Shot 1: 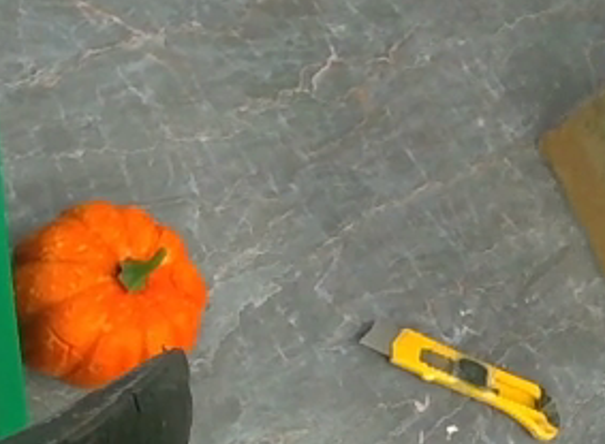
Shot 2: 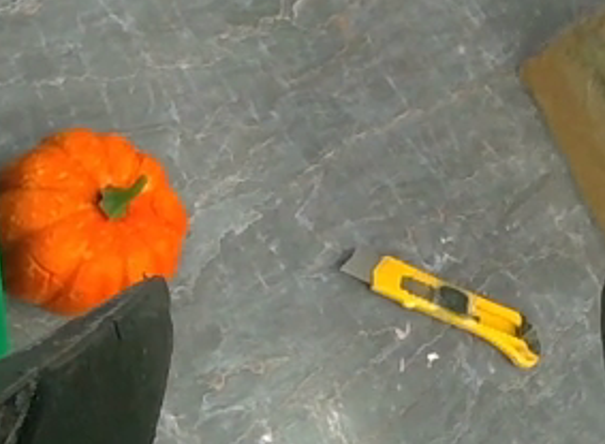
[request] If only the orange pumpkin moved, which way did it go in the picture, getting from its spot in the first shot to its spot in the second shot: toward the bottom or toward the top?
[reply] Toward the top
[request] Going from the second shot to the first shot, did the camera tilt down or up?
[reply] Up
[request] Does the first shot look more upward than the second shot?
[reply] Yes
